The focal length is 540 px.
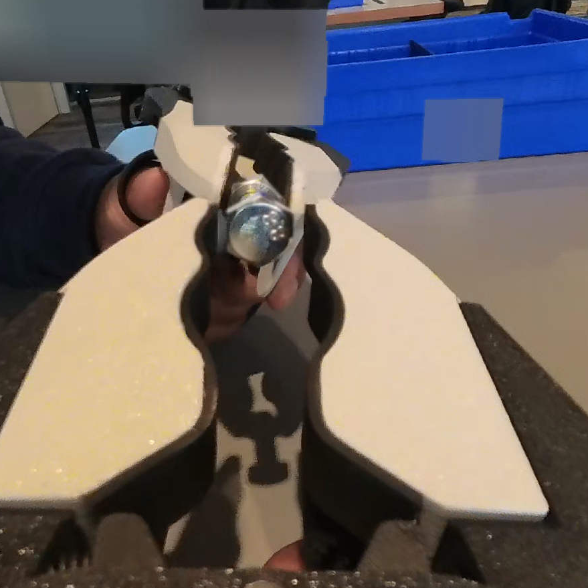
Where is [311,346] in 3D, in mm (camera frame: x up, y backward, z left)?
(-26, -302, -9)

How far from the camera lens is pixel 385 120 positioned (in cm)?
46.5

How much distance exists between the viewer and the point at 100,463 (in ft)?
0.22

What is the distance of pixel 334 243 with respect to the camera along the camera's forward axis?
11.1cm

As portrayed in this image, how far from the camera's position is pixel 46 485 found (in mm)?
65

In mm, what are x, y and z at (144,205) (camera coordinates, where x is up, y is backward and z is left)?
(46, -264, 76)

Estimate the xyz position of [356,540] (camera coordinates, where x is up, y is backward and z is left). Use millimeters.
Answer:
(-88, -209, -22)

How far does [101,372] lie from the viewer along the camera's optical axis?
0.08 meters

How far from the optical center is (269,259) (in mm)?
143

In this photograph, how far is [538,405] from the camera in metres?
0.08

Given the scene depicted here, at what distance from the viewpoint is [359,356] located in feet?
0.28

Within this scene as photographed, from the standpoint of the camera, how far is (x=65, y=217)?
0.32 m
